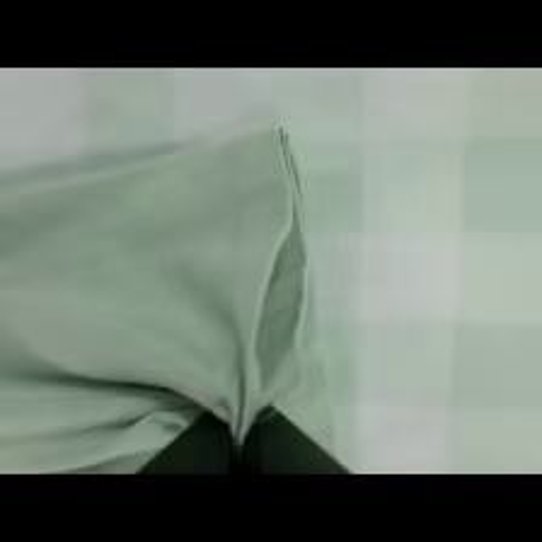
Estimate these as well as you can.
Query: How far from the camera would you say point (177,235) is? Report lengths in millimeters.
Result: 230
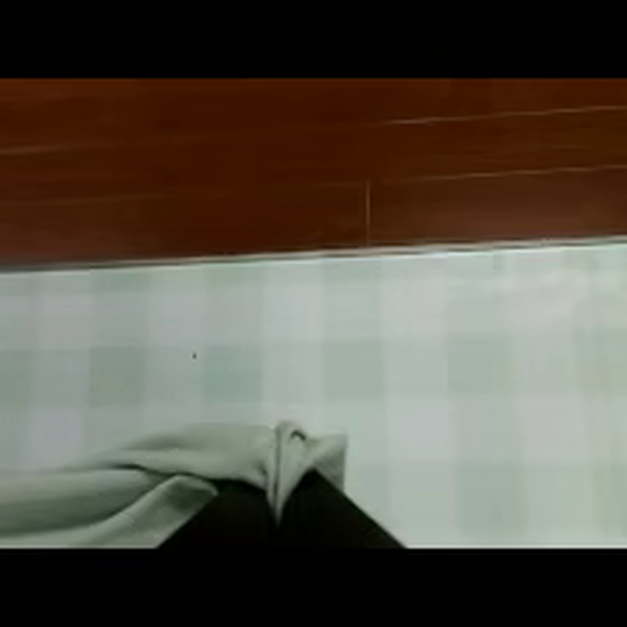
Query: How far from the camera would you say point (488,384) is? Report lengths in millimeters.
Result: 404
